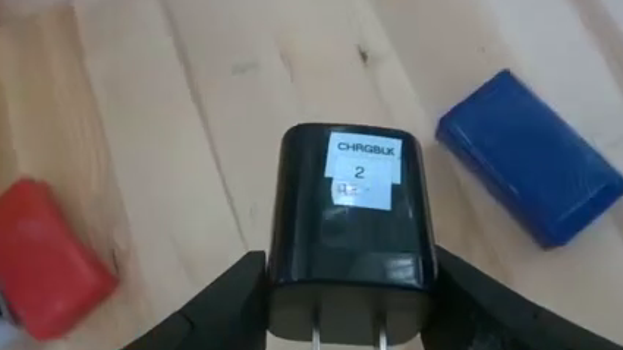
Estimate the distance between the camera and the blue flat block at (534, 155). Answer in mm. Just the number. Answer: 172
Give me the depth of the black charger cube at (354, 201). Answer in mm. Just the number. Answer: 93
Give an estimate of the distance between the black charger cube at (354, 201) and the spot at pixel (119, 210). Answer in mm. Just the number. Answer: 144
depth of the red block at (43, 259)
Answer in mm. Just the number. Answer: 184
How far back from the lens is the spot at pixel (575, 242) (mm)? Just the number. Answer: 177
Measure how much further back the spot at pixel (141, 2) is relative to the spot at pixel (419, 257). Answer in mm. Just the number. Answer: 145
